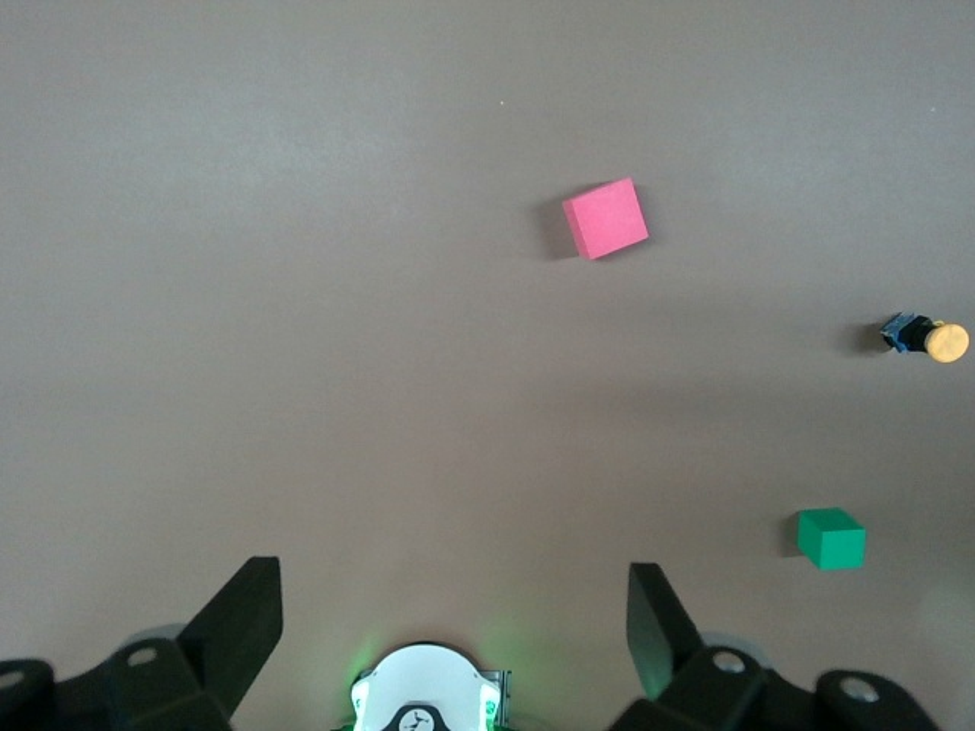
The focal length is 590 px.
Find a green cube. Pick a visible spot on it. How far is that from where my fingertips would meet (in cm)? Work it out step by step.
Where the fingertips would meet: pixel (455, 595), depth ≈ 16.4 cm
Green cube: pixel (831, 536), depth ≈ 65.6 cm
Forward = object depth - fingertip depth = 65.6 - 16.4 = 49.2 cm
Right of the fingertips ≈ 39.0 cm
Down from the fingertips ≈ 12.2 cm
Straight-line distance = √(forward² + right² + down²) = √(49.2² + 39.0² + 12.2²) = 64.0 cm
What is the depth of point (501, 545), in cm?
70.8
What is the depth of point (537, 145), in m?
0.593
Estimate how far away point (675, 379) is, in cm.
65.8
